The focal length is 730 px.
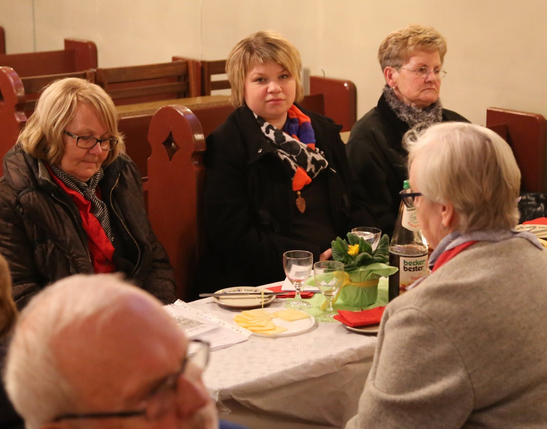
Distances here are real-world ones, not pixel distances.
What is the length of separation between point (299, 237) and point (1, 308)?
1.79m

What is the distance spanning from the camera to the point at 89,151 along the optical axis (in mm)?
2580

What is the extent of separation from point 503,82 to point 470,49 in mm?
282

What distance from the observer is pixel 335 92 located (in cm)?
505

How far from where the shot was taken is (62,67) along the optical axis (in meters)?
6.90

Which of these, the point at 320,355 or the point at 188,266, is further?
the point at 188,266

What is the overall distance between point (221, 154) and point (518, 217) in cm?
154

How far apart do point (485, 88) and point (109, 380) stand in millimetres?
3713

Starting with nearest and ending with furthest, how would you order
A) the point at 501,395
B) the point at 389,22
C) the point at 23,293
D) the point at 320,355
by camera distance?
the point at 501,395 → the point at 320,355 → the point at 23,293 → the point at 389,22

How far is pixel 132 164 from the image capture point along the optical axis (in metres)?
2.87

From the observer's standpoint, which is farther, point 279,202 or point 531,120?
point 531,120

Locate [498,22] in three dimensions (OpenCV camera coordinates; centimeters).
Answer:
(126, -107, 407)

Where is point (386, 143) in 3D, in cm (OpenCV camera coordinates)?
(54, -34, 348)

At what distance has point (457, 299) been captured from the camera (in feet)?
4.91

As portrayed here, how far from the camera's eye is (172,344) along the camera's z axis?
987 millimetres

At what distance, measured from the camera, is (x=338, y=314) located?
2.10 m

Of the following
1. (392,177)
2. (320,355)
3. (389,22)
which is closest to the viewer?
(320,355)

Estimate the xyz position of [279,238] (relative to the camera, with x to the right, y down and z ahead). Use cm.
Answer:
(2, 10, 294)

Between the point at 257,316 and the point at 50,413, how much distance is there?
1.19m

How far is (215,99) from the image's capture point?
16.3ft

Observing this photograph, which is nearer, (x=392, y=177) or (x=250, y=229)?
(x=250, y=229)

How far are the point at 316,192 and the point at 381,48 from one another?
3.29 feet

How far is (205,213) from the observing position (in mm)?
2974
